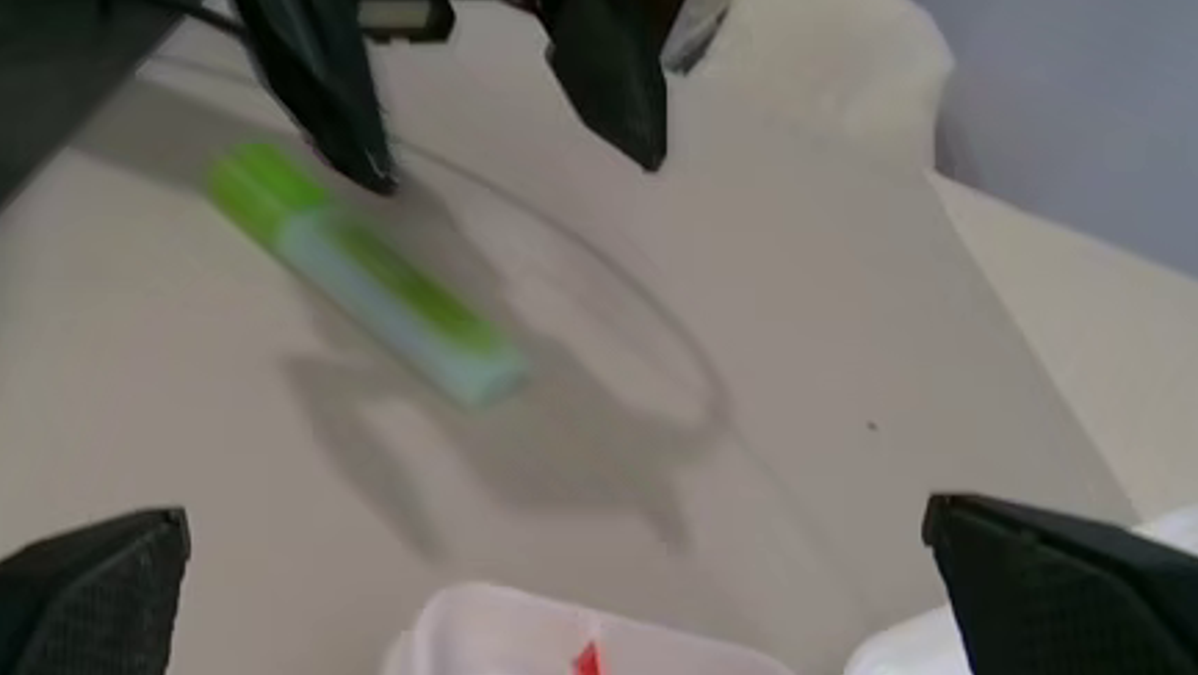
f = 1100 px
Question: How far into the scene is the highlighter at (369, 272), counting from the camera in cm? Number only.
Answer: 30.9

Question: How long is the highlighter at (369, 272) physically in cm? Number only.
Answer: 11.0

